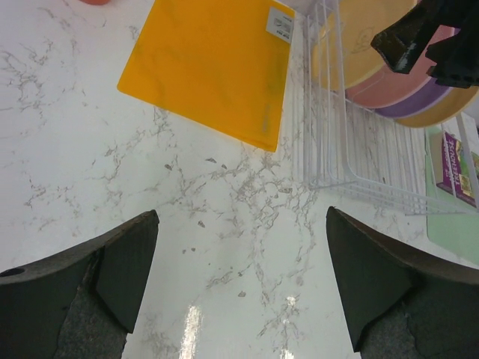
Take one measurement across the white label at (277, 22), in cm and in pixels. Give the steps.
Physical size ≈ 5.0 cm
Opposite edges: (268, 17), (292, 30)
Apparent size = √((292 − 268)² + (30 − 17)²) = 27 px
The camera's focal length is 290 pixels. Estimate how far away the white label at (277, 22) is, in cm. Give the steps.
Distance = focal length × physical size / apparent size = 290 × 5.0 / 27 = 53.7 cm
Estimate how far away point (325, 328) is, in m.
0.416
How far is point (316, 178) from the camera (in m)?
0.492
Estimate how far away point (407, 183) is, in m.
0.604
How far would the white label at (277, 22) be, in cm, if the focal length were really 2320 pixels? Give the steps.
Distance = focal length × physical size / apparent size = 2320 × 5.0 / 27 = 429.6 cm
